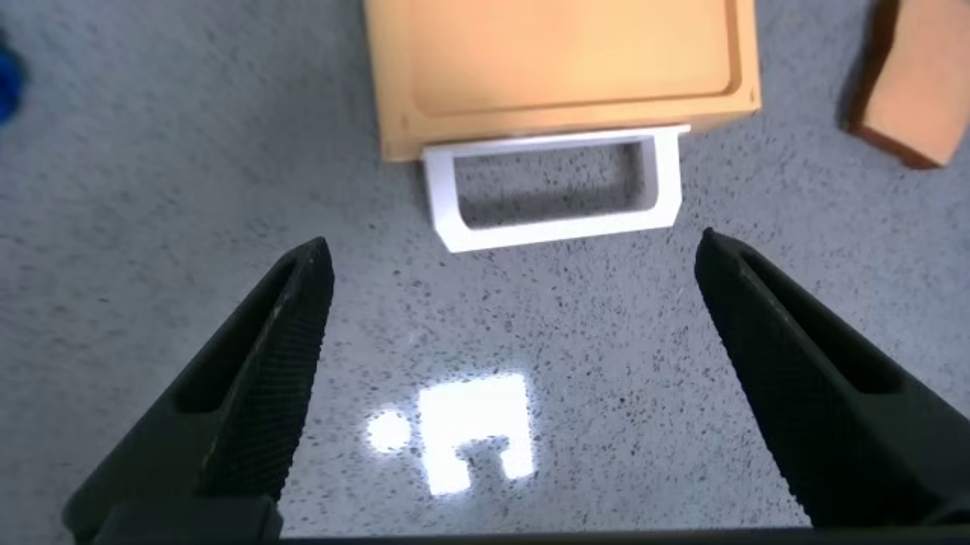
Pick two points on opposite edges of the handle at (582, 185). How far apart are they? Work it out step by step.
Actual span ≈ 14.5 cm
Edge pixels: (431, 200), (679, 177)
Apparent span = √((679 − 431)² + (200 − 177)²) = 249 px
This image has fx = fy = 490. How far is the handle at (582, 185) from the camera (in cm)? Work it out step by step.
Distance from the camera = focal length × actual span ÷ apparent span = 490 × 14.5 ÷ 249 = 28.5 cm
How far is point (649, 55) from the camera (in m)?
0.243
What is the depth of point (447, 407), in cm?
31.2
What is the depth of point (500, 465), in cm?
32.0
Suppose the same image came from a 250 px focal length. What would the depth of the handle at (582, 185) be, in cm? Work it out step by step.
Distance from the camera = focal length × actual span ÷ apparent span = 250 × 14.5 ÷ 249 = 14.6 cm
